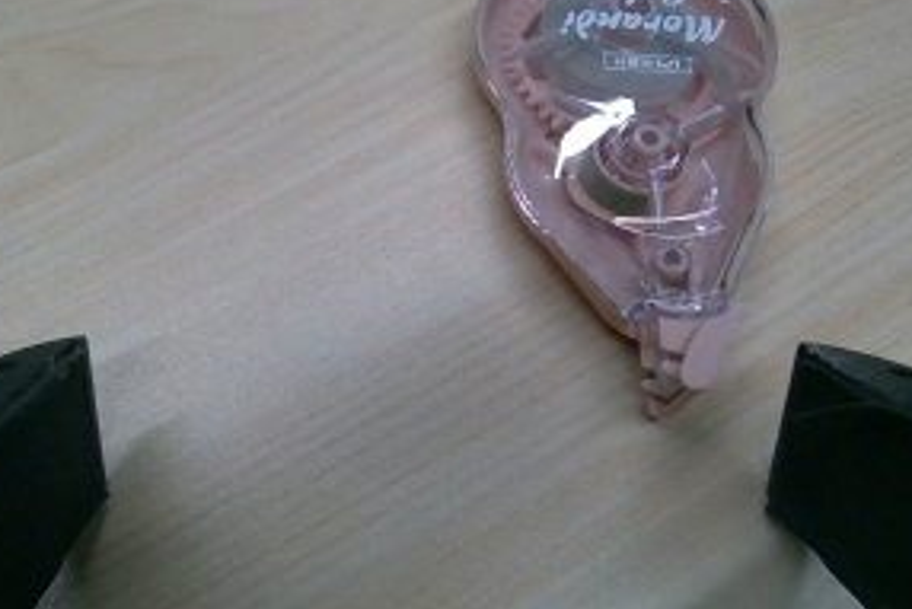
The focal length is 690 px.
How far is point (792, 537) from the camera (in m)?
0.095
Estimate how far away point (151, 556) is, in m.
0.095
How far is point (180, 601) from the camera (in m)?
0.092
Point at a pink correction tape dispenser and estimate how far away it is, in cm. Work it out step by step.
Pixel: (623, 33)
Opposite edges: (508, 183), (766, 183)
Size in pixels = 766 − 508 = 258 px
Physical size ≈ 4.0 cm
Depth = focal length × physical size ÷ size in pixels = 690 × 4.0 ÷ 258 = 10.7 cm
